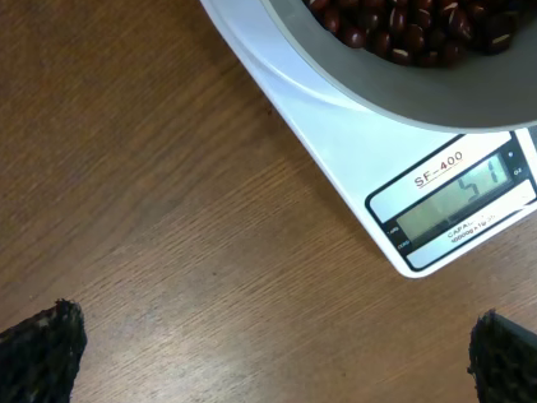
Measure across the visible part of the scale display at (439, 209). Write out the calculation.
Actual size: about 5.1 cm
Edges: (405, 232), (504, 167)
Size in the image = sqrt((504 - 405)^2 + (232 - 167)^2) = 118 px
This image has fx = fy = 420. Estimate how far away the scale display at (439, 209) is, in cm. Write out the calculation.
Depth = focal length * actual size / size in the image = 420 * 5.1 / 118 = 18.2 cm
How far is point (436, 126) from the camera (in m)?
0.098
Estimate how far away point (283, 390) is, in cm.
25.0
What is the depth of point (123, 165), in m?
0.187
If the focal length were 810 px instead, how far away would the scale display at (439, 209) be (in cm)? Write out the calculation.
Depth = focal length * actual size / size in the image = 810 * 5.1 / 118 = 35.0 cm
